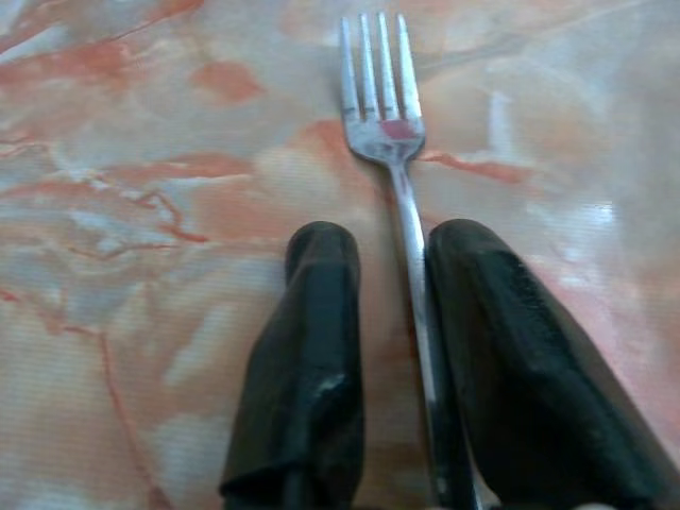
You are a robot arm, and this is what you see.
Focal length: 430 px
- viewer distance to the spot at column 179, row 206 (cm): 11
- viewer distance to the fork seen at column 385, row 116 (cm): 13
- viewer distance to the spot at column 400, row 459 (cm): 8
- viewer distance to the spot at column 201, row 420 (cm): 9
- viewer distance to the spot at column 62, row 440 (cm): 8
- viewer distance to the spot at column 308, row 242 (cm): 10
